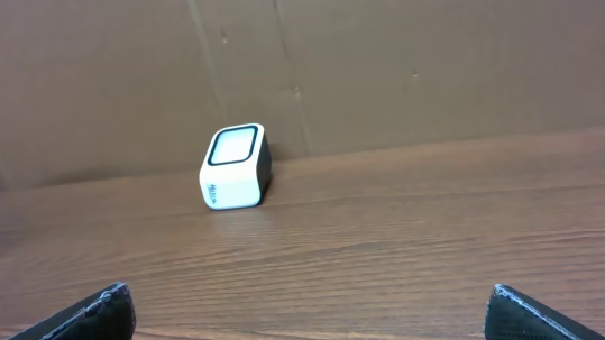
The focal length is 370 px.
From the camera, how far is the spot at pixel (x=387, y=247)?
It's 38.9 centimetres away.
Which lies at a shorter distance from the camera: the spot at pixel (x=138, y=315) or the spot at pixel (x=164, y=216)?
The spot at pixel (x=138, y=315) is closer.
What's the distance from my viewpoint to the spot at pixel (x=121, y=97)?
Depth: 69.1 centimetres.
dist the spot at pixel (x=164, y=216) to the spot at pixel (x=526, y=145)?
Estimated: 55.5 centimetres.
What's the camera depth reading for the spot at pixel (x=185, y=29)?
The depth is 60.0 centimetres.
